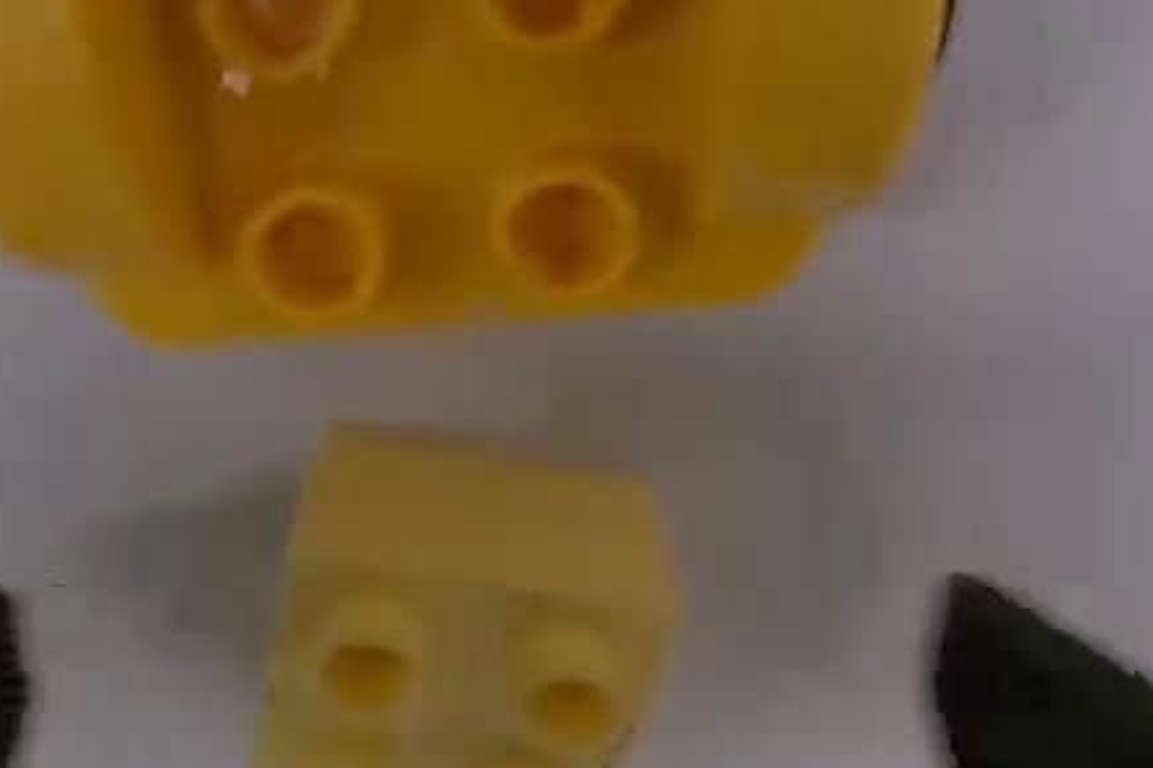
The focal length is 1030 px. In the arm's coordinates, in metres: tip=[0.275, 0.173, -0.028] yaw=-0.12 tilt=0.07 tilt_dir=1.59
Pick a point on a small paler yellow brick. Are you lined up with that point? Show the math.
Small paler yellow brick: pixel (459, 646)
Spot straight below the gripper: (474, 640)
Error right in the picture: about -0.001 m
Error up in the picture: about 0.008 m
Picture right, in the arm's axes = (cos(yaw), sin(yaw)) = (cos(-0.12), sin(-0.12)) = (0.993, -0.120)
Picture up, in the arm's axes = (-sin(yaw), cos(yaw)) = (0.120, 0.993)
Move = error right * picture right + error up * picture up = -0.001 * (0.993, -0.120) + 0.008 * (0.120, 0.993) = (0.000, 0.008) m
Target = tip + move = (0.275, 0.173) + (0.000, 0.008) = (0.275, 0.181) m
Distance to move = sqrt(0.000^2 + 0.008^2) = 0.008 m
Lined up (within 0.02 m)? 0.008 < 0.02, so yes
